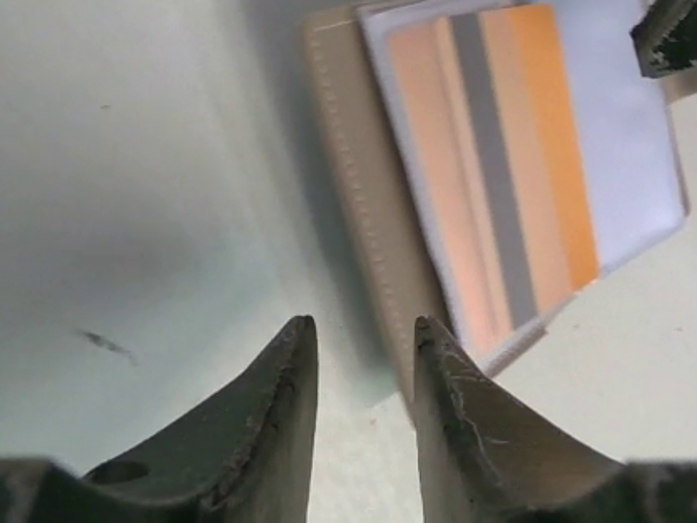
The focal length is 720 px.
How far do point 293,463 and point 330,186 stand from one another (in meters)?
0.092

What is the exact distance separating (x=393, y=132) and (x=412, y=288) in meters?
0.038

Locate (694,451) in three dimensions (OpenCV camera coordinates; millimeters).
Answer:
(141, 78, 288)

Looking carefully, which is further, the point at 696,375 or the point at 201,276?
the point at 696,375

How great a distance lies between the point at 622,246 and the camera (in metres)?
0.235

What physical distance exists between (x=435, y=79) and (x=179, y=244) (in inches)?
2.92

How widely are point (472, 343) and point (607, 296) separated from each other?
89 mm

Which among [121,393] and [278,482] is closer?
[278,482]

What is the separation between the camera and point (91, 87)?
5.74 inches

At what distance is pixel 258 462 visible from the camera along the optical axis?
7.8 cm

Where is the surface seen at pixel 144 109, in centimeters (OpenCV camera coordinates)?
(-4.3, -3.2, 15.2)

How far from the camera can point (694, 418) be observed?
28.7 cm

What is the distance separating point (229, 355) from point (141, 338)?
21 mm

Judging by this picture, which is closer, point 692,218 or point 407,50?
point 407,50

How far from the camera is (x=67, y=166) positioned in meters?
0.144

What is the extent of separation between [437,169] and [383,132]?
0.017m

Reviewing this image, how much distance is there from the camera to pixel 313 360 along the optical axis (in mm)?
130

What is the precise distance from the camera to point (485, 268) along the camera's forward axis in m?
0.187

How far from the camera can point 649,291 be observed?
0.265 metres

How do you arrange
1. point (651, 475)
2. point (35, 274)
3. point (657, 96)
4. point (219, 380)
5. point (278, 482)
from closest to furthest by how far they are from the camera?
1. point (651, 475)
2. point (278, 482)
3. point (35, 274)
4. point (219, 380)
5. point (657, 96)

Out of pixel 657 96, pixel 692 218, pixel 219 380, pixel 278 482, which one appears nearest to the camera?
pixel 278 482

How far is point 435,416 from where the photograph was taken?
0.098m

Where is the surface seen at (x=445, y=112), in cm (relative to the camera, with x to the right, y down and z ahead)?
(2.4, -3.7, 17.8)
